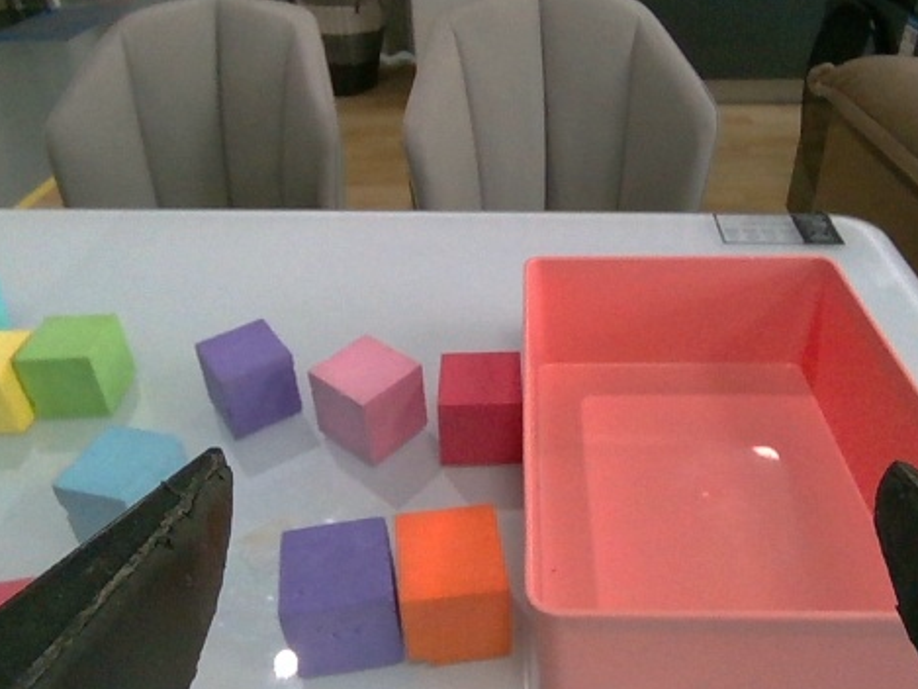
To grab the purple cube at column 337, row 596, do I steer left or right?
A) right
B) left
B

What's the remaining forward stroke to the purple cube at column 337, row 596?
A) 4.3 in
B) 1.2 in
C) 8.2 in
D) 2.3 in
C

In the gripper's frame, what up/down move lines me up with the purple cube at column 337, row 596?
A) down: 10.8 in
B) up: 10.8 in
A

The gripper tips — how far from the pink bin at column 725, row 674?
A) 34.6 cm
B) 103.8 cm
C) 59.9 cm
A

